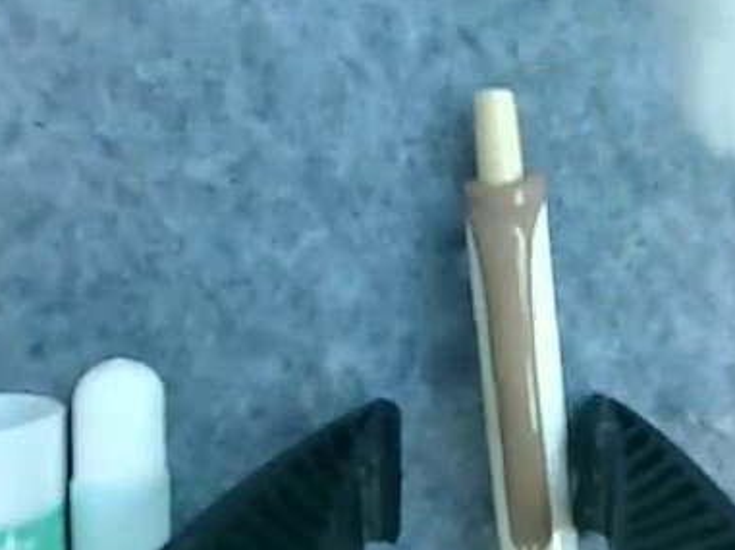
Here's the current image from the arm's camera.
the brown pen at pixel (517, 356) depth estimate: 10.9 cm
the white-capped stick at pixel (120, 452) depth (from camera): 11.3 cm
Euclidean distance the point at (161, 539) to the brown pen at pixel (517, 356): 5.2 cm
